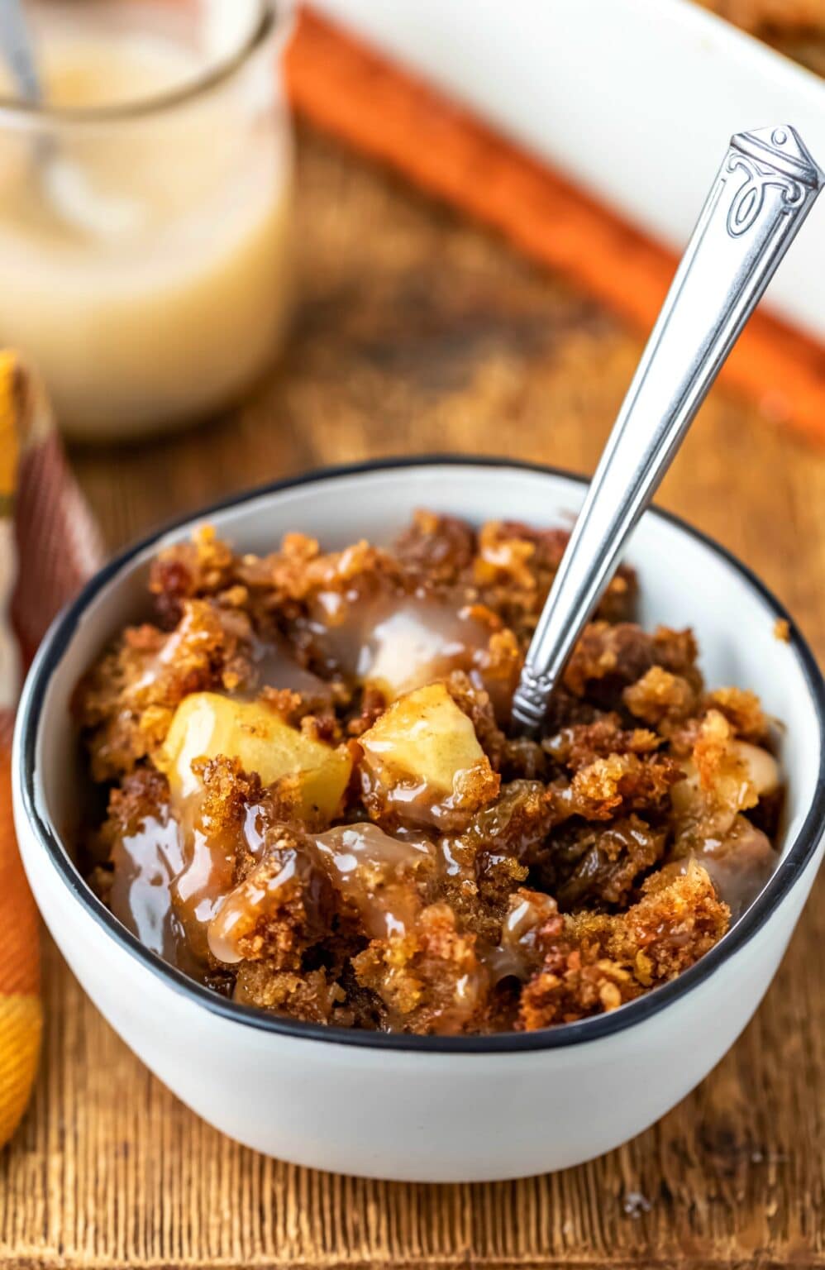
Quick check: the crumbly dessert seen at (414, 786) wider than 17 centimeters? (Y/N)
N
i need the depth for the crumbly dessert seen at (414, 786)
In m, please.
0.328 meters
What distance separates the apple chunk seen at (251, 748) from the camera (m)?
0.336 meters
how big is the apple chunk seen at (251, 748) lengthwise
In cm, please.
2.7 centimeters
